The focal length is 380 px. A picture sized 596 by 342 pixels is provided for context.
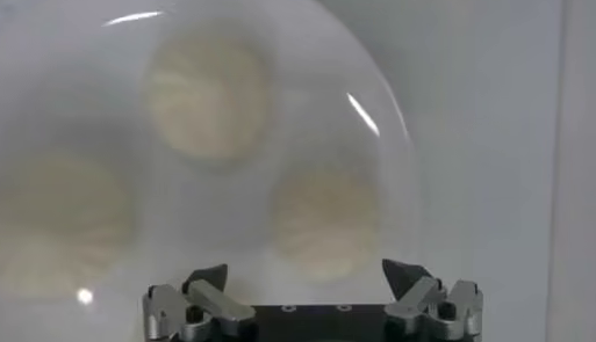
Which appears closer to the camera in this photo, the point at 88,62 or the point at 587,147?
the point at 88,62

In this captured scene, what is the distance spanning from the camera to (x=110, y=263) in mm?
234

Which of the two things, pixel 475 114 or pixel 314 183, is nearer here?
pixel 314 183

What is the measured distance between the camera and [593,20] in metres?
0.382

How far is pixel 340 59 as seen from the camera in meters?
0.287

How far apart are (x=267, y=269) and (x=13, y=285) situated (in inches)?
6.09

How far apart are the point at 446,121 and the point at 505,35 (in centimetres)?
10.7

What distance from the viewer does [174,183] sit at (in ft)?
0.819

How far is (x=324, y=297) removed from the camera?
286 mm

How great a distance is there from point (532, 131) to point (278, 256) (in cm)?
27.5

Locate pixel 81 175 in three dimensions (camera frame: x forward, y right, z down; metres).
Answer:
(0.230, -0.132, 0.003)

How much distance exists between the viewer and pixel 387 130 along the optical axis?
30.3cm

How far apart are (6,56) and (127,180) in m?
0.096

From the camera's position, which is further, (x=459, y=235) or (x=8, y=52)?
(x=459, y=235)

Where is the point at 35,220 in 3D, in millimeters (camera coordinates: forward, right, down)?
(220, -155, 29)

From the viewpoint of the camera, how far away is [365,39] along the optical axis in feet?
1.007

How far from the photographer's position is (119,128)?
0.781 ft

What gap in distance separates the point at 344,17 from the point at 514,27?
177mm

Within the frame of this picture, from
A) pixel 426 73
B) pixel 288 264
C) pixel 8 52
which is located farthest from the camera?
pixel 426 73

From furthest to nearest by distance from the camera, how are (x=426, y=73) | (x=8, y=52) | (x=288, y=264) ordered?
1. (x=426, y=73)
2. (x=288, y=264)
3. (x=8, y=52)

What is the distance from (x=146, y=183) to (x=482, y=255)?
293 millimetres

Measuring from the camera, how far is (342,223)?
29.1 centimetres

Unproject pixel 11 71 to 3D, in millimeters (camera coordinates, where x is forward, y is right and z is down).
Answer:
(215, -164, -57)
